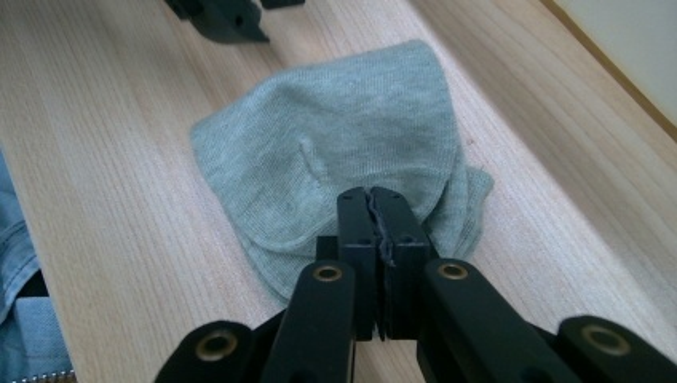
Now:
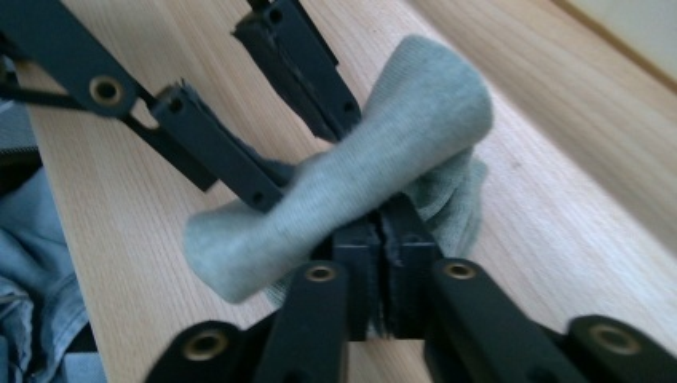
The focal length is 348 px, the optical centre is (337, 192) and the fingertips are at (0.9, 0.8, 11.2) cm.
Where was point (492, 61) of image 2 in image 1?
[459, 37]
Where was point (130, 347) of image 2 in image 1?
[85, 299]
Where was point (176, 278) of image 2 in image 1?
[133, 235]
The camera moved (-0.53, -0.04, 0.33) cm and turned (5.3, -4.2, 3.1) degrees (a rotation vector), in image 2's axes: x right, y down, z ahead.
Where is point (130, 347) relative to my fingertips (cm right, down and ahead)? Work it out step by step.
Match in image 1: (85, 299)
Lens distortion: small
Corrected for the turn = (85, 299) rotated by (-5.3, 4.2, -3.1) degrees = (121, 342)
Parallax in x = 121 - 130 = -9 px, too small to triangulate
Depth by eye ≈ 12.2 cm
Right of the camera = (x - centre x) × depth / focal length = (130 - 337) × 12.2 / 348 = -7.3 cm
Down from the camera = (y - centre y) × depth / focal length = (347 - 192) × 12.2 / 348 = 5.4 cm
From the fingertips = (right, down, depth) - fingertips = (-7.3, 5.4, 12.2) - (0.9, 0.8, 11.2) = (-8.2, 4.6, 1.0) cm
Between the fingers? no
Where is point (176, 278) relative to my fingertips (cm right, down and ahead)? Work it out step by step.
Match in image 1: (133, 235)
Lens distortion: small
Corrected for the turn = (133, 235) rotated by (-5.3, 4.2, -3.1) degrees = (166, 276)
Parallax in x = 166 - 176 = -10 px
Pixels from centre = 166 - 337 = -171 px
Depth = (focal length × move right - pixels from centre × move ahead) / parallax = (348 × (-0.53) - (-171) × 0.33) / (-10) = (-184.44 - (-56.43)) / (-10) = -128.01 / (-10) = 12.8 cm
Right of the camera = (x - centre x) × depth / focal length = (176 - 337) × 12.8 / 348 = -5.9 cm
Down from the camera = (y - centre y) × depth / focal length = (278 - 192) × 12.8 / 348 = 3.2 cm
From the fingertips = (right, down, depth) - fingertips = (-5.9, 3.2, 12.8) - (0.9, 0.8, 11.2) = (-6.8, 2.4, 1.6) cm
Between the fingers? no
